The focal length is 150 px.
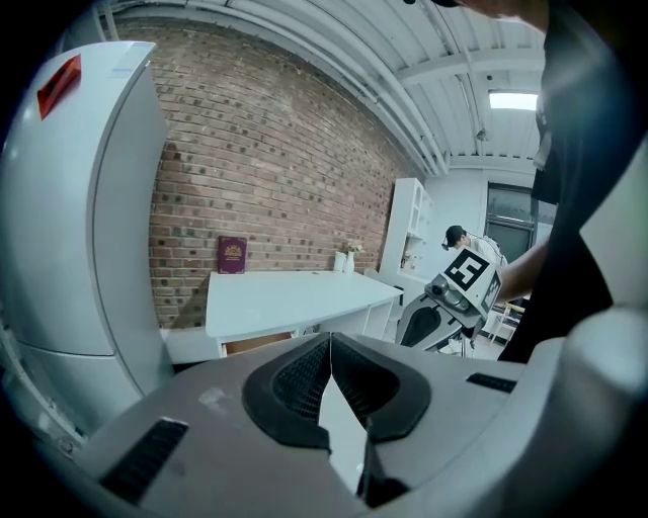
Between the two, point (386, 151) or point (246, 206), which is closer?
point (246, 206)

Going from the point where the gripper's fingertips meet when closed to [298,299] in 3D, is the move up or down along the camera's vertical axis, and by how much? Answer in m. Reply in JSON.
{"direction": "down", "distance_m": 0.150}

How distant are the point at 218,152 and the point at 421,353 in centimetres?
112.4

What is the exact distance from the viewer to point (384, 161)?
5.280 ft

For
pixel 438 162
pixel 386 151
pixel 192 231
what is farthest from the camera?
pixel 438 162

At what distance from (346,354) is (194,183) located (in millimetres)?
1044

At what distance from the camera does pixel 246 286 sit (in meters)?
0.742

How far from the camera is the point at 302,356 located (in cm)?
7.0

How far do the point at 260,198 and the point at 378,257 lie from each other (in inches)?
59.77

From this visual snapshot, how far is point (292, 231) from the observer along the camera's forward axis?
1101 mm

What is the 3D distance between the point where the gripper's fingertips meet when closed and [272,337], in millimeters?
646

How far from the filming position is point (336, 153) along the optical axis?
117.3cm

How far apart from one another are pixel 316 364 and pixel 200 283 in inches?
40.90

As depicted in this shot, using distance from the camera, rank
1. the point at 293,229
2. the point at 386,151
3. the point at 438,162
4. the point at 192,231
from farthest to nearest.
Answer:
the point at 438,162 > the point at 386,151 > the point at 293,229 > the point at 192,231

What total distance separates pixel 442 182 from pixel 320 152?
2.592 meters

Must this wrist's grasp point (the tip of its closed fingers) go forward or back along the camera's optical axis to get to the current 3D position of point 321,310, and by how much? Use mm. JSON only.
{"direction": "forward", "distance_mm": 572}

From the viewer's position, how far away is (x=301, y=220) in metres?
1.126

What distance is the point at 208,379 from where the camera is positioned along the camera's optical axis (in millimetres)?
41

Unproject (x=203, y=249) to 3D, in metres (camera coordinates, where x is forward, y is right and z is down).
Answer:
(0.752, -0.728, -0.056)

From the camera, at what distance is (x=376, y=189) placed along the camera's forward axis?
160.5 cm

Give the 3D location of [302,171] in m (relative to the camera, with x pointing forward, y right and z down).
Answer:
(1.031, -0.186, -0.647)

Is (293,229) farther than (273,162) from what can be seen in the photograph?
Yes

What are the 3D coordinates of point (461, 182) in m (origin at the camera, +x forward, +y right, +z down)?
(2.065, 2.405, -1.380)

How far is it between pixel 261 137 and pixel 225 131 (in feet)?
0.761

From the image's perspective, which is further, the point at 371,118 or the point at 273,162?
the point at 371,118

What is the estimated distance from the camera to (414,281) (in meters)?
1.522

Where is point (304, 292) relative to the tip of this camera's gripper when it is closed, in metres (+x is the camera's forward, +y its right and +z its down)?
(0.717, -0.136, 0.134)
